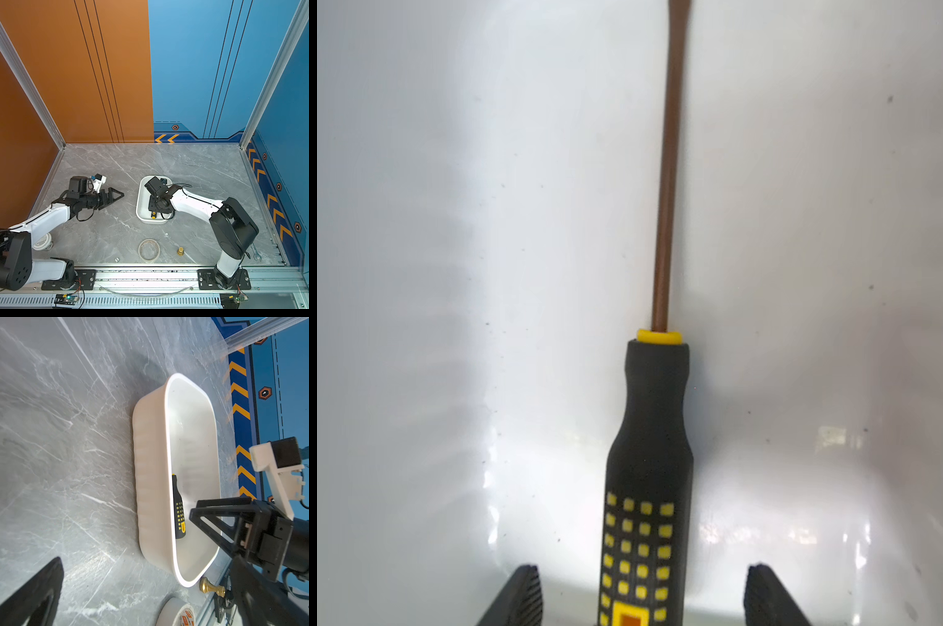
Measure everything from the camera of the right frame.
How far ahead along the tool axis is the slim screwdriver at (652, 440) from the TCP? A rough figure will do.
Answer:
4 centimeters
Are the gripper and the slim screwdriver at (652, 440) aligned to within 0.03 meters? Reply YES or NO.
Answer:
YES
